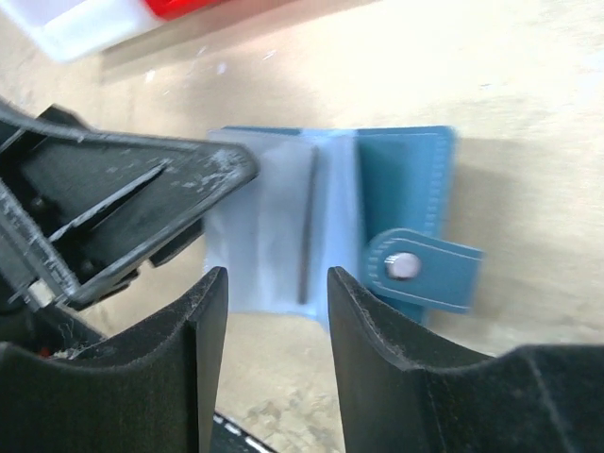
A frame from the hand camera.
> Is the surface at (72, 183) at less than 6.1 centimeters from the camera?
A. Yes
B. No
B.
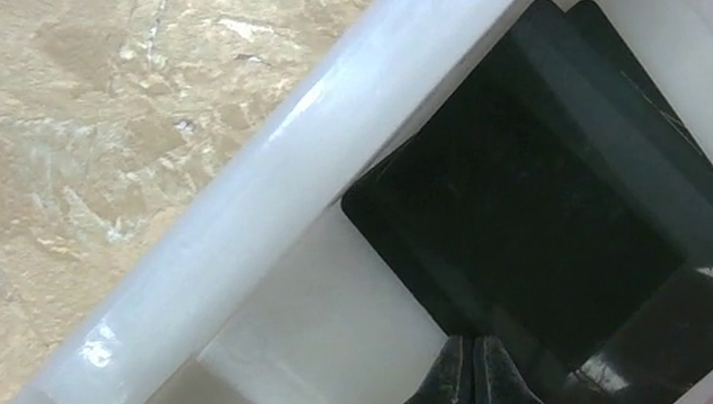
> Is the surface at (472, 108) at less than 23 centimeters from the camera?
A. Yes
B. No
A.
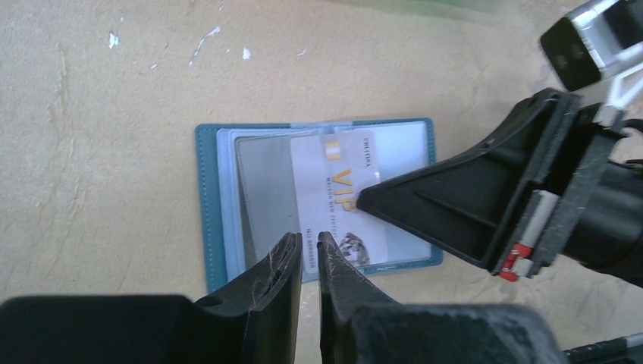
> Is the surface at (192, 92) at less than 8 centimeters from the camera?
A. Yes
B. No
B.
